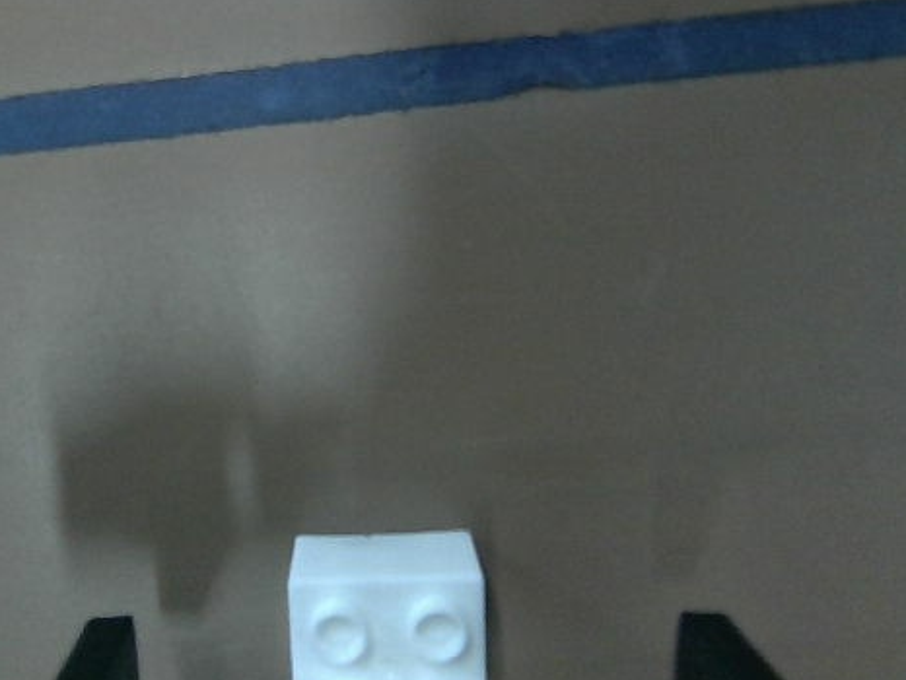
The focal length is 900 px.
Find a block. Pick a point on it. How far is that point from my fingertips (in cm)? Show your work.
Where the fingertips would meet: at (411, 626), depth ≈ 16.0 cm
Block: at (387, 669), depth ≈ 14.7 cm
Ahead = object depth − fingertip depth = 14.7 − 16.0 = -1.3 cm
Right of the fingertips ≈ -0.5 cm
Down from the fingertips ≈ 0.2 cm
Distance = √(ahead² + right² + down²) = √((-1.3)² + (-0.5)² + 0.2²) = 1.4 cm
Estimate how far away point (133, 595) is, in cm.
16.9
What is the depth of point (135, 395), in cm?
16.5
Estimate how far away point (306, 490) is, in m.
0.166
